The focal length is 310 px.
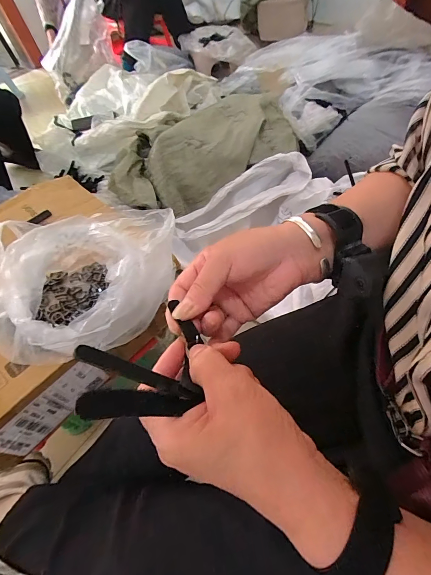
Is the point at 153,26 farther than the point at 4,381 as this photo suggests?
Yes

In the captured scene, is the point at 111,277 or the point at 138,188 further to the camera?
the point at 138,188

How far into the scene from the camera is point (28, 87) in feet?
5.184

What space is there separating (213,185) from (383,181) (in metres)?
0.619

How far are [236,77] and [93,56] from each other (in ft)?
2.080

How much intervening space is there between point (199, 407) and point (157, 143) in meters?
0.801

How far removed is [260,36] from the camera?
1445 mm

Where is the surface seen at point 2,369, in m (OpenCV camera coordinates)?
(-0.283, 0.105, 0.473)

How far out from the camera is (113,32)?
4.660 feet

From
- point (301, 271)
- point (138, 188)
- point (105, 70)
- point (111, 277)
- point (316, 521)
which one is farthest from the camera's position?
point (105, 70)

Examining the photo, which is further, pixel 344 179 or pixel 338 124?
pixel 338 124

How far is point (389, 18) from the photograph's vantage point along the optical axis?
44.29 inches

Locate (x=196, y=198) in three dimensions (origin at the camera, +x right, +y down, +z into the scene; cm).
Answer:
(-4.7, -25.8, 86.7)

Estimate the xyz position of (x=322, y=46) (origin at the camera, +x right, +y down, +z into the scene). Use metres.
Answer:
(0.416, -0.936, 1.075)

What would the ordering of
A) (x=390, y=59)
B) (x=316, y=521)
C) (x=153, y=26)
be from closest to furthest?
(x=316, y=521)
(x=390, y=59)
(x=153, y=26)

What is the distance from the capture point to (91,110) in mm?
1158

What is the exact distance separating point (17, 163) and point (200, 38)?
0.937m

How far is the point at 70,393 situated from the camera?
520mm

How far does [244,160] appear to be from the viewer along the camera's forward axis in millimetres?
833

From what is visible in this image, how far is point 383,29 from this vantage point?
1108 millimetres

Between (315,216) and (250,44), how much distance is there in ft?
4.689

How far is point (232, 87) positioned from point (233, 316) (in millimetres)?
1237

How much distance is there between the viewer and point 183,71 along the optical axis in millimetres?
965
